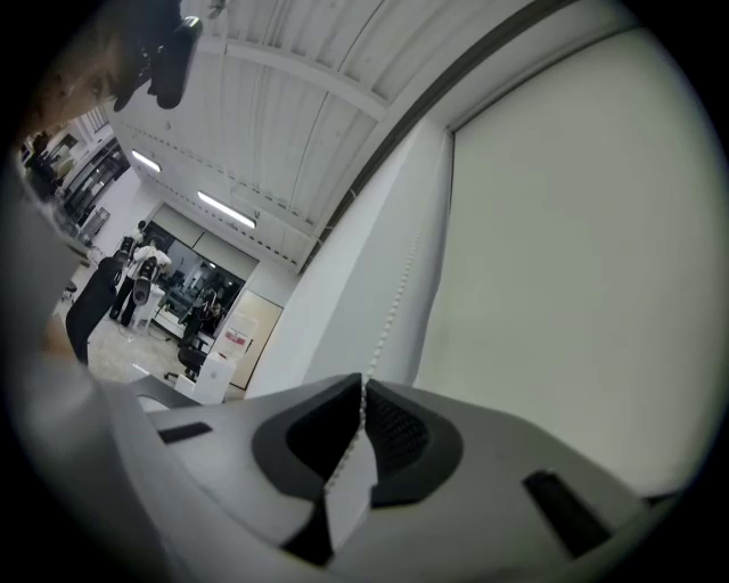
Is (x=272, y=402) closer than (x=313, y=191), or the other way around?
(x=272, y=402)

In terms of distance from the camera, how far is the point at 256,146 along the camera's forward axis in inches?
52.95

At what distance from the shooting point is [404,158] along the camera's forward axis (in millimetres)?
344

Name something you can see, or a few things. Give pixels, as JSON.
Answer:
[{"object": "chain", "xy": [395, 303]}, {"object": "blind", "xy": [570, 252]}]

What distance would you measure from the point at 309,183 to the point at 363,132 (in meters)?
0.87

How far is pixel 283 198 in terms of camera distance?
2.00m

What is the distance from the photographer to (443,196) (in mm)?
396

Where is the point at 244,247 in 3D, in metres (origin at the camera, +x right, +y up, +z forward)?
(-2.791, 0.951, 3.498)

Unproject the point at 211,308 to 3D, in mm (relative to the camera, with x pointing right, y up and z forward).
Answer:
(-3254, -425, 2951)

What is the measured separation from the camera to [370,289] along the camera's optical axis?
218 mm

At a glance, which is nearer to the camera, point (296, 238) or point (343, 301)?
point (343, 301)

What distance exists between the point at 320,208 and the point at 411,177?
191.8cm

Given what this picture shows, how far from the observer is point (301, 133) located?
115.6 centimetres

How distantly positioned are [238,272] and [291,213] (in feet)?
7.39

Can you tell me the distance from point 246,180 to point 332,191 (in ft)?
4.37

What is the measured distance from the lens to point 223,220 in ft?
10.26

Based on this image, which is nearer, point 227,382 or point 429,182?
point 429,182

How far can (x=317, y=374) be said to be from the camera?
0.17 m
